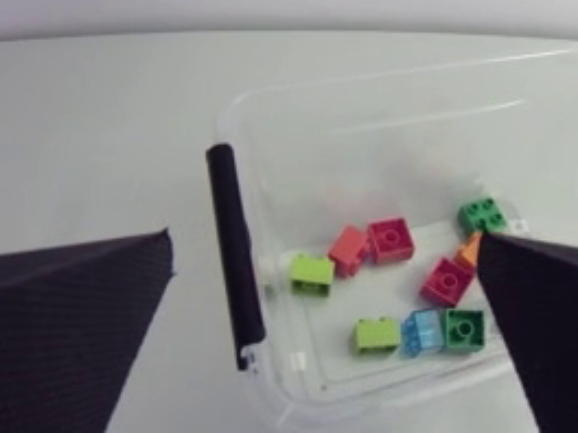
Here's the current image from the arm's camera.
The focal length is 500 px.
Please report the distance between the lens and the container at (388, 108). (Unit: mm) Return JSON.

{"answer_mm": 293}

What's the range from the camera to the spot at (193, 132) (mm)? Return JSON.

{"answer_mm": 486}

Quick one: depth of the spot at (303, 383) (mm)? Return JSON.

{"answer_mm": 370}

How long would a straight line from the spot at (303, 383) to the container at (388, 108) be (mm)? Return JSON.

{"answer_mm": 216}

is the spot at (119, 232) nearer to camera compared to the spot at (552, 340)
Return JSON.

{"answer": false}

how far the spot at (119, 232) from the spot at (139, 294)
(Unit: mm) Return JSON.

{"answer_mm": 356}

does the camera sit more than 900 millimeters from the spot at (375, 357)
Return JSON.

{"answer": false}

